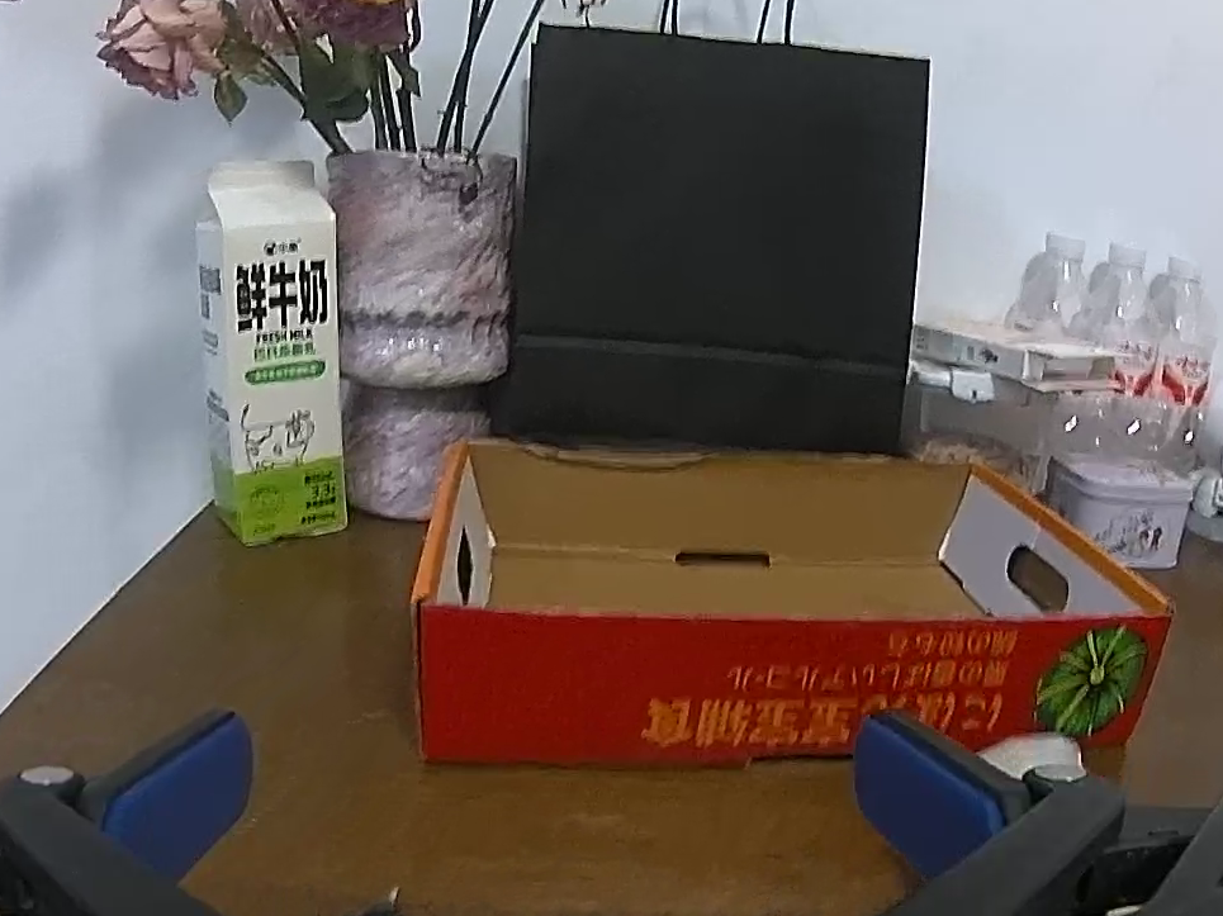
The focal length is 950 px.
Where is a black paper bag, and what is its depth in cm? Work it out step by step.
Pixel: (724, 203)
Edges: (518, 228), (915, 264)
Apparent span = sqrt((915 - 518)^2 + (264 - 228)^2) = 399 px
Actual span: about 24.9 cm
Depth = focal length * actual span / apparent span = 950 * 24.9 / 399 = 59.3 cm
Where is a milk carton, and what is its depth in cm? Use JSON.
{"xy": [266, 226], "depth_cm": 51.8}
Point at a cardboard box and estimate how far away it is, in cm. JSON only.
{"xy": [963, 575], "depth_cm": 54.4}
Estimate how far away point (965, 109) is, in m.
0.632
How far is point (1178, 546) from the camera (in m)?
0.590
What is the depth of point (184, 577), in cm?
51.5
